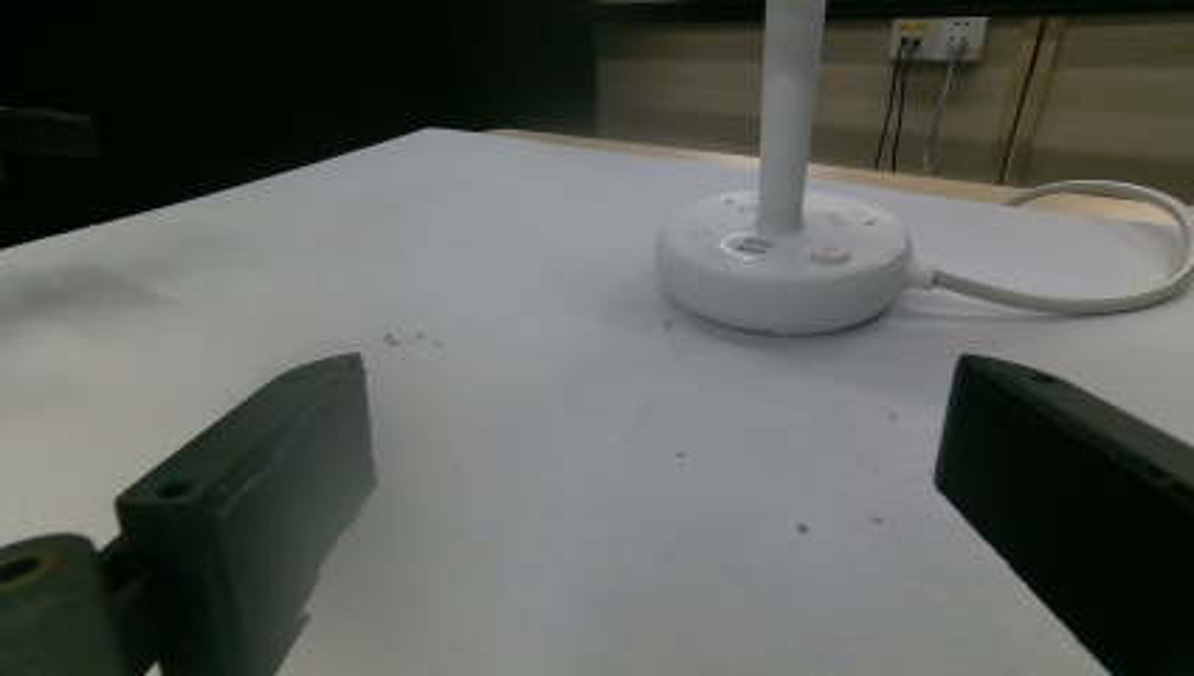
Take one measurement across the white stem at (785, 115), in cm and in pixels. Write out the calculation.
True size ≈ 2.0 cm
Endpoints: (764, 115), (811, 117)
Size in pixels = sqrt((811 - 764)^2 + (117 - 115)^2) = 47 px
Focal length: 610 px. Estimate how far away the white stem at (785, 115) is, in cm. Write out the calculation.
Depth = focal length * true size / size in pixels = 610 * 2.0 / 47 = 26.0 cm
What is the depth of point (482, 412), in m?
0.24
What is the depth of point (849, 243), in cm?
26.7
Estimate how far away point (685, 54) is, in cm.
154.9
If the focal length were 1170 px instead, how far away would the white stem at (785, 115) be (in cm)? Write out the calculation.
Depth = focal length * true size / size in pixels = 1170 * 2.0 / 47 = 49.8 cm
